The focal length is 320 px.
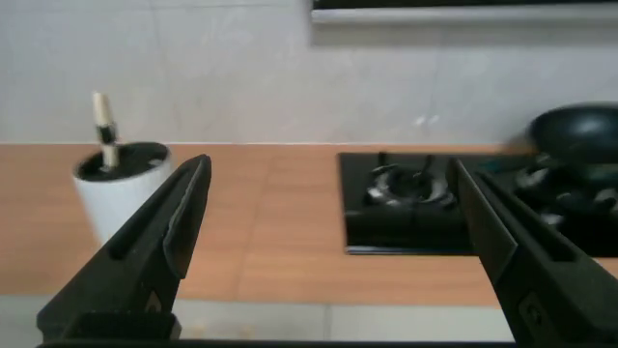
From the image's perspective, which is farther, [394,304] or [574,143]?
[574,143]

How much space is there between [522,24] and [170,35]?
0.95 meters

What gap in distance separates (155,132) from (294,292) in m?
0.78

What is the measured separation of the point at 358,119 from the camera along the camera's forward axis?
97.5cm

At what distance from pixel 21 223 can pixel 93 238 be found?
0.622 feet

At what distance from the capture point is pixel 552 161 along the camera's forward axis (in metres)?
0.71

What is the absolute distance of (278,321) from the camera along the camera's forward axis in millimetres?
477

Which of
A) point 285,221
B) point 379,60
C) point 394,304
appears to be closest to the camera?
point 394,304

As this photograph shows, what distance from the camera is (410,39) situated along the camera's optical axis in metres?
0.85

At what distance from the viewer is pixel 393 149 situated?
3.226 feet

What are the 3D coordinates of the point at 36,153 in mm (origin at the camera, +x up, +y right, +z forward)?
(67, -844, 994)

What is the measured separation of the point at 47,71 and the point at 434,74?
3.758ft

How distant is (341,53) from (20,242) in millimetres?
848

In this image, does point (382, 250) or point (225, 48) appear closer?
point (382, 250)

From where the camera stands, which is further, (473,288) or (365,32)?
(365,32)

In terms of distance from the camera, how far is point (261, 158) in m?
0.93

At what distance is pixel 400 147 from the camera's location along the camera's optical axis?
99.5 cm

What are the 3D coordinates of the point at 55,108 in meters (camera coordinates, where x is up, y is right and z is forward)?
(0.212, -0.802, 1.017)

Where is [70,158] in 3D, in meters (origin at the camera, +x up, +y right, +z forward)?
(0.049, -0.706, 0.951)

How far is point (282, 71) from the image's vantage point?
0.91m

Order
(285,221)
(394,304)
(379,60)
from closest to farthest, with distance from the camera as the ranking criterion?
(394,304) < (285,221) < (379,60)

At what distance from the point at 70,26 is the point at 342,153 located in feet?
2.77

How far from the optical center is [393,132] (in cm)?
99.4
